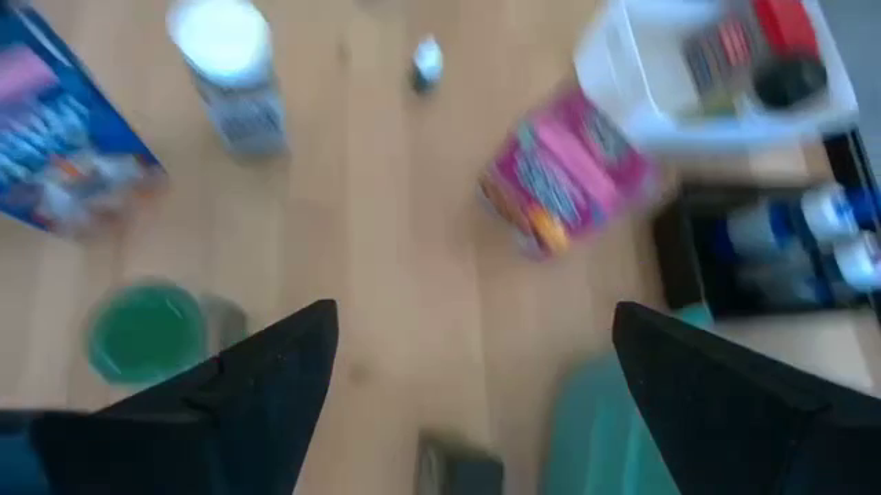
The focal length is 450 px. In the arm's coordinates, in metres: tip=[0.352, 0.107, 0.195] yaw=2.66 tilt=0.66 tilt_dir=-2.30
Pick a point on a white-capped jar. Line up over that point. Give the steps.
White-capped jar: pixel (218, 28)
Spot straight below the gripper: (396, 355)
Gap right in the image ≈ -0.106 m
Gap up in the image ≈ 0.157 m
Image right, in the arm's axes = (cos(yaw), sin(yaw)) = (cos(2.66), sin(2.66)) = (-0.886, 0.463)
Image up, in the arm's axes = (-sin(yaw), cos(yaw)) = (-0.463, -0.886)
Move = gap right × image right + gap up × image up = -0.106 × (-0.886, 0.463) + 0.157 × (-0.463, -0.886) = (0.021, -0.188) m
New position = tip + move = (0.352, 0.107) + (0.021, -0.188) = (0.373, -0.081) m
Distance to move = √(0.021² + (-0.188)²) = 0.189 m
Lined up before moving (within 0.02 m)? 0.189 ≥ 0.02, so no
